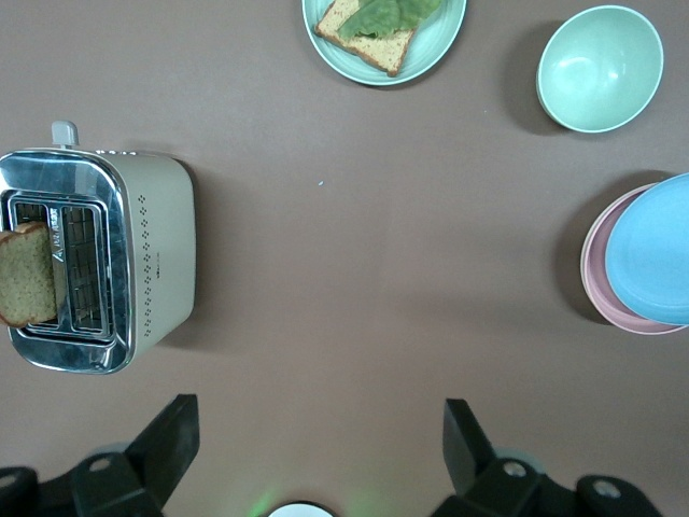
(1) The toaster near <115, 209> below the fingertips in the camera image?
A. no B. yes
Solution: A
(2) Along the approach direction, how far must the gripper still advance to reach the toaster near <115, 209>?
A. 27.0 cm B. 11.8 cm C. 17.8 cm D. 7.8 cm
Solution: A
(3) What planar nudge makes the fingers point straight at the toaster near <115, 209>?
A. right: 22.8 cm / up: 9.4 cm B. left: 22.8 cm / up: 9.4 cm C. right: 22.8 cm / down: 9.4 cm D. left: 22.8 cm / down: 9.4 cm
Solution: B
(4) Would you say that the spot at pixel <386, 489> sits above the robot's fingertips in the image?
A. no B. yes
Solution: A
